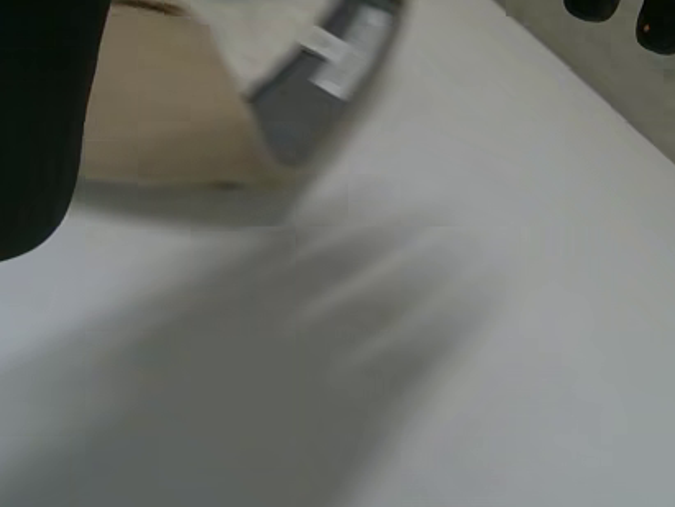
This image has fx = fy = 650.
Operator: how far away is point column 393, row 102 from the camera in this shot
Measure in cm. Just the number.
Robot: 54.3
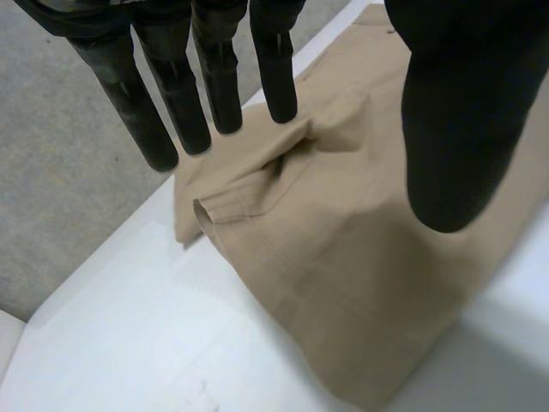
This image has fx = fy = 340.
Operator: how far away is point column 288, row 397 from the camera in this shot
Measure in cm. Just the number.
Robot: 23.7
